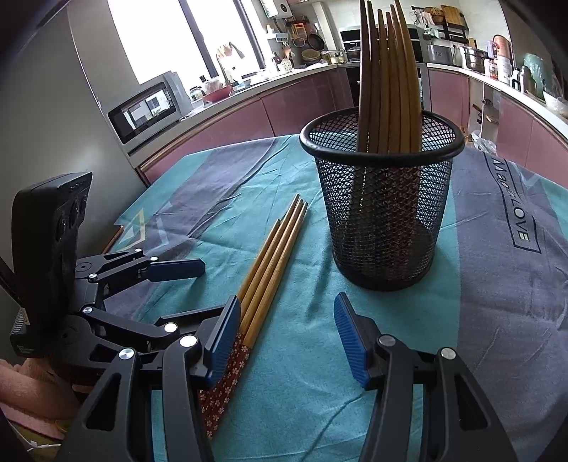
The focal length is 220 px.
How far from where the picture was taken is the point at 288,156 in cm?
29.7

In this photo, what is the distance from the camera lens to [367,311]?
0.13 metres

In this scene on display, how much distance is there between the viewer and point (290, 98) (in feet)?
3.69

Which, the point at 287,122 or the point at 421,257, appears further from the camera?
the point at 287,122

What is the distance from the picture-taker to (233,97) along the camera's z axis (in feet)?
2.56

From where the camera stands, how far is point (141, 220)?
0.33 metres

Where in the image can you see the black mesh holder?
(383, 213)

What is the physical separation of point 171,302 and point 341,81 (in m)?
2.35

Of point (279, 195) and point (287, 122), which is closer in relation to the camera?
point (279, 195)

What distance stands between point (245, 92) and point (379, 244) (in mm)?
1039

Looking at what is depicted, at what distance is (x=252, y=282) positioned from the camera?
0.537 ft

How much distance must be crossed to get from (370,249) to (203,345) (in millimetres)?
97

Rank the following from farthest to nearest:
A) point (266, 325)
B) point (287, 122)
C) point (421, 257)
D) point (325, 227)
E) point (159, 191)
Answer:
1. point (287, 122)
2. point (159, 191)
3. point (325, 227)
4. point (266, 325)
5. point (421, 257)

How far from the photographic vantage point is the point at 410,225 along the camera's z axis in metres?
0.09

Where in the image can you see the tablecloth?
(515, 312)

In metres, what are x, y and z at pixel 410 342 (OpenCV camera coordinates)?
(0.073, 0.056, 0.104)

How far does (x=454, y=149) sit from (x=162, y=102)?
3.273 ft

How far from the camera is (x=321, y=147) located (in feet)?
0.28

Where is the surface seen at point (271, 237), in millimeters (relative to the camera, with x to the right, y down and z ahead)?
(-12, -8, 194)
